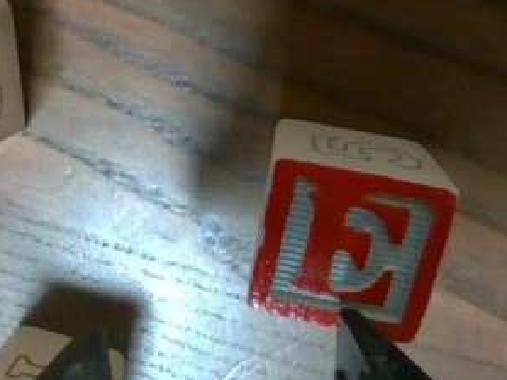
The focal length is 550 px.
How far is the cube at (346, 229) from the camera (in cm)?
9.1
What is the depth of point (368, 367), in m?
0.075
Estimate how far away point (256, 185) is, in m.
0.122
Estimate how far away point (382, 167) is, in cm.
9.3
